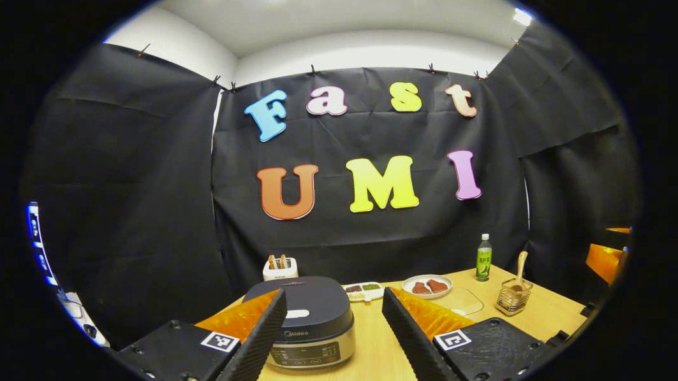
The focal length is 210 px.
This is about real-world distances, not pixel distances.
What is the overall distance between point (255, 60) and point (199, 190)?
1.19 metres

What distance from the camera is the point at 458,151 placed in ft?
2.96

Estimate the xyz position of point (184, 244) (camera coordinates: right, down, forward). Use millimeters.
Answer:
(-711, 266, 703)

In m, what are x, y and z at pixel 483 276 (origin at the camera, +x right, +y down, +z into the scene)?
(0.543, 0.352, 0.553)

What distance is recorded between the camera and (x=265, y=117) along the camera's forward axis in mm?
1016

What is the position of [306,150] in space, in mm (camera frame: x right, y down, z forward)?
(-158, -223, 974)

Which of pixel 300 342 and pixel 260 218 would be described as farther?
pixel 260 218

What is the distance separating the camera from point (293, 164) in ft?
3.17

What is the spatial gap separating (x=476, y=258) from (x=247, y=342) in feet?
3.52

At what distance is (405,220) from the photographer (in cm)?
90.1

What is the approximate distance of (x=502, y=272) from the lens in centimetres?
57.0

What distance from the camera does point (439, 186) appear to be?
2.949ft

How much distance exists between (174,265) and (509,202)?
5.396 ft

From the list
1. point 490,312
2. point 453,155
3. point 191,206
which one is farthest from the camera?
point 453,155

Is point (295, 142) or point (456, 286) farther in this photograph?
point (295, 142)

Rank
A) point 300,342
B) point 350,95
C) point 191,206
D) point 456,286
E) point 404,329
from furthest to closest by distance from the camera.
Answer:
point 350,95 > point 191,206 > point 456,286 > point 300,342 > point 404,329

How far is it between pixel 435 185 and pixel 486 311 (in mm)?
692

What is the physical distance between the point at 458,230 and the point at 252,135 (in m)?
1.20

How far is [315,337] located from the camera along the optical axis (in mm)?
229

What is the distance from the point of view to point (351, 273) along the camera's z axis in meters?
0.87

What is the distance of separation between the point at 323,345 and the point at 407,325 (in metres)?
0.25

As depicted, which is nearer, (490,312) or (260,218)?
(490,312)

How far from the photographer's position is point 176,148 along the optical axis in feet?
2.39
